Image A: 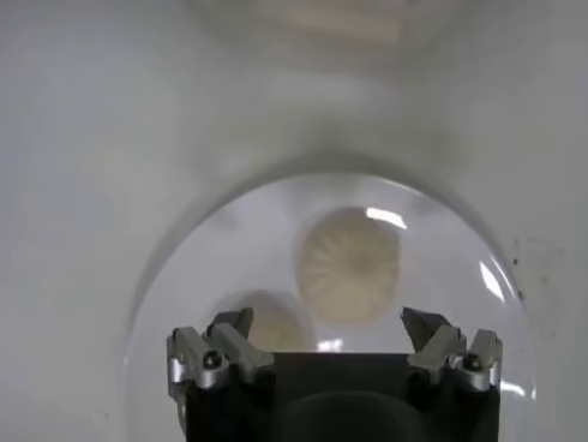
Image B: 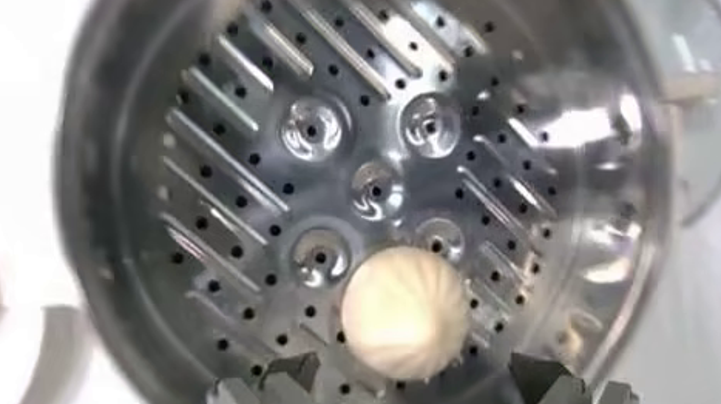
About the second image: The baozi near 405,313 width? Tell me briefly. 7 centimetres wide.
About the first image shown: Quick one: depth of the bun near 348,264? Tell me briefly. The camera is 30 centimetres from the bun near 348,264.
